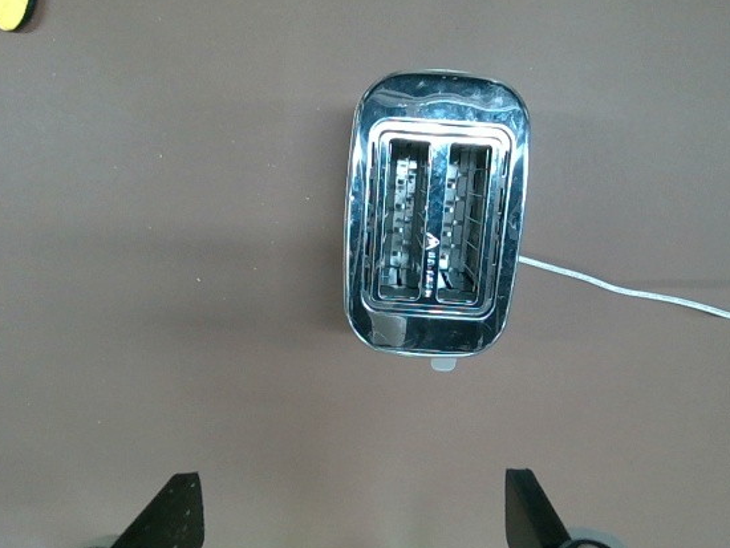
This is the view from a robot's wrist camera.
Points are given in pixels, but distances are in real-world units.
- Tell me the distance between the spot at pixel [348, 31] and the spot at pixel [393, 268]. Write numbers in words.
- Twenty-eight centimetres
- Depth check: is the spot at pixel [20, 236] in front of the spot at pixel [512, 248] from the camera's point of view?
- No
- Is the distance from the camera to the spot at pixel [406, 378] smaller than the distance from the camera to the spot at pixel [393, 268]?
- No
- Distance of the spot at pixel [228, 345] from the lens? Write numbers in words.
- Sixty-seven centimetres
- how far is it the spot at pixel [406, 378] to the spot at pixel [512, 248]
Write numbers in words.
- Twenty-eight centimetres
